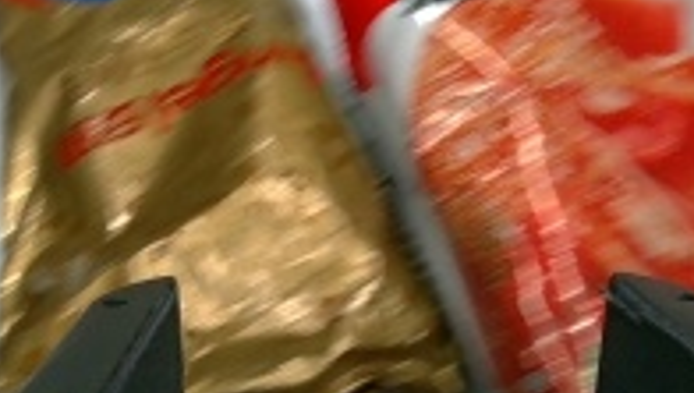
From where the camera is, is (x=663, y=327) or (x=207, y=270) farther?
(x=207, y=270)

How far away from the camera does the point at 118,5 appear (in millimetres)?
183

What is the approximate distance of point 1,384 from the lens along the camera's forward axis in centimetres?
13.2

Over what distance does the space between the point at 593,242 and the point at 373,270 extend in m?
0.038

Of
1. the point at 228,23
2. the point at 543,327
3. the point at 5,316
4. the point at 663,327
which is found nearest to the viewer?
the point at 663,327

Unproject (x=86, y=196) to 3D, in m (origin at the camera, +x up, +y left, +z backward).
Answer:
(0.000, 0.053, -0.156)

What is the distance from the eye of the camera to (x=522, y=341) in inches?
4.99

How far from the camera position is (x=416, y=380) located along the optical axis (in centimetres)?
12.7

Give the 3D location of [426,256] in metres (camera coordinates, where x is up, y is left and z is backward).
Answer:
(-0.012, -0.015, -0.148)

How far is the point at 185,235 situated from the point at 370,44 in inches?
2.39

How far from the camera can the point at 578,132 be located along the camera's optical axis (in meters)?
0.148

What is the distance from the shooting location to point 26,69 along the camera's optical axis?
0.182 metres

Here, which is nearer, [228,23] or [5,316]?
[5,316]

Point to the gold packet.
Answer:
(200,154)

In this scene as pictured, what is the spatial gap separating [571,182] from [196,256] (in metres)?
0.069

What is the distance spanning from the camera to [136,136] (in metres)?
0.161

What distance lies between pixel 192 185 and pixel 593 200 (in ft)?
0.243

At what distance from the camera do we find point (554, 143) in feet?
0.478
